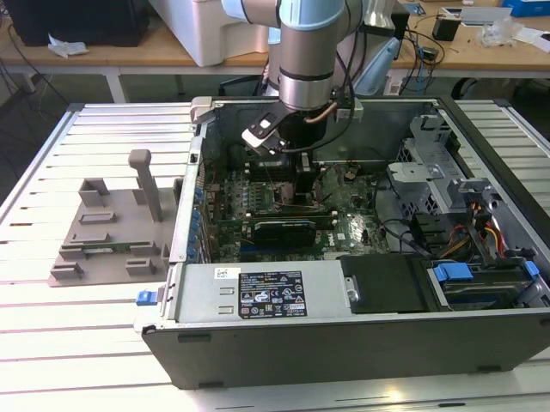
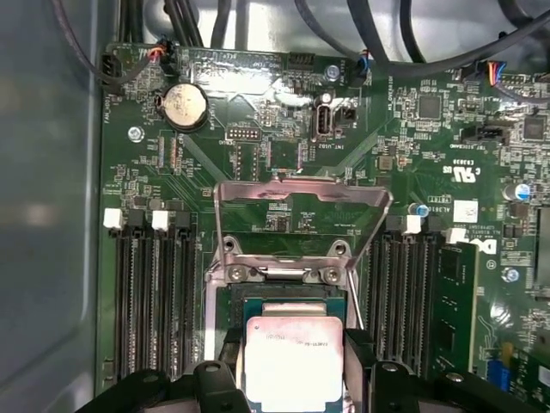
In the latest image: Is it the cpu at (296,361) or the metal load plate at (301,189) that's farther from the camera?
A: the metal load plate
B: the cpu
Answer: A: the metal load plate
